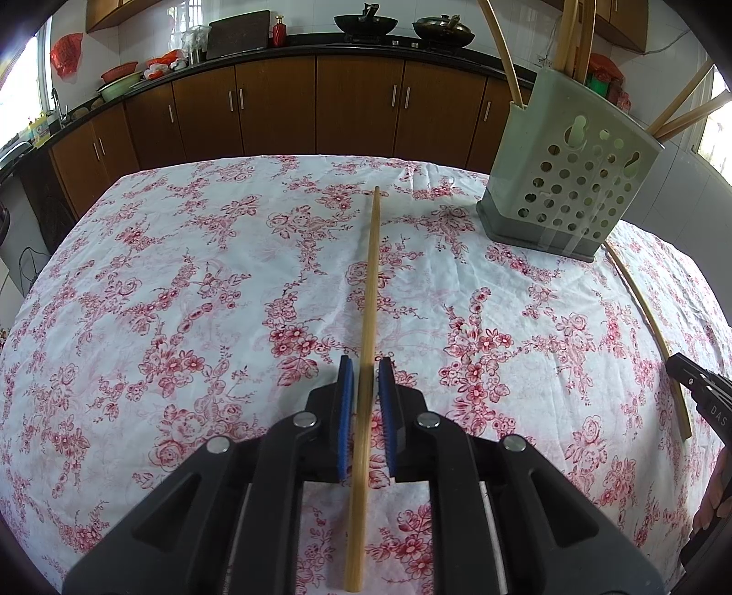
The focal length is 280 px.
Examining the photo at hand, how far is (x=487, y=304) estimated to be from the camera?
16.5 centimetres

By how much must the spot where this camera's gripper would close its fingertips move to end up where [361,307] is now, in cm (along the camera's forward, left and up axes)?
(2.6, 0.2, 3.0)

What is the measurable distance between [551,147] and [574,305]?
4.64 inches

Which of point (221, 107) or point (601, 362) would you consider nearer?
point (601, 362)

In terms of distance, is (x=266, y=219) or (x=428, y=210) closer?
(x=266, y=219)

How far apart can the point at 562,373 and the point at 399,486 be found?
0.383 ft

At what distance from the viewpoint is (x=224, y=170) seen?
257mm

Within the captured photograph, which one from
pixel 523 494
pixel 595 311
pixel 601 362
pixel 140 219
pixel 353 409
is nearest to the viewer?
pixel 523 494

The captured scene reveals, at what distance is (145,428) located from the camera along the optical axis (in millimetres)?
98

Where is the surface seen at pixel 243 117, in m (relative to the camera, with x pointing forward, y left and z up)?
(1.064, 0.588, 0.880)

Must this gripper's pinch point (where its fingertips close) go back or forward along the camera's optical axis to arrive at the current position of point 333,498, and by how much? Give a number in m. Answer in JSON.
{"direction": "back", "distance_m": 0.036}

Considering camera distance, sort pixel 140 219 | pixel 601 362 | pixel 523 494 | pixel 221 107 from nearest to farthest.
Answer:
pixel 523 494
pixel 601 362
pixel 140 219
pixel 221 107

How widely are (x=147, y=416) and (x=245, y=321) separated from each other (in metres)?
0.078

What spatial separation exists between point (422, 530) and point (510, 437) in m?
0.062

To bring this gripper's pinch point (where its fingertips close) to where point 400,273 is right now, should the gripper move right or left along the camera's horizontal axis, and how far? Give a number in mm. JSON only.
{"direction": "right", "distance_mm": 23}

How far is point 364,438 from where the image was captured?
10.9 cm

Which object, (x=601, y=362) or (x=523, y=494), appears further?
(x=601, y=362)

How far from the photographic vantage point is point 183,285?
0.511ft

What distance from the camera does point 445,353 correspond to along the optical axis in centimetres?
14.2

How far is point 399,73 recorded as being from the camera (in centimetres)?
92.5

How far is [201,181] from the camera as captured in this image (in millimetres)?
244

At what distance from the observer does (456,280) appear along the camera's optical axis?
177 millimetres

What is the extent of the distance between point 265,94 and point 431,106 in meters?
0.768

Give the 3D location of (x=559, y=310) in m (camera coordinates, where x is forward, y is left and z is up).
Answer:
(0.168, -0.141, -0.008)

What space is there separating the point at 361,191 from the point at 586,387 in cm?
23.3

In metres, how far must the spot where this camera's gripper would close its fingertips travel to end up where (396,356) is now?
0.020

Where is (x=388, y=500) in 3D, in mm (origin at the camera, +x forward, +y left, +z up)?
(95, -10, -84)
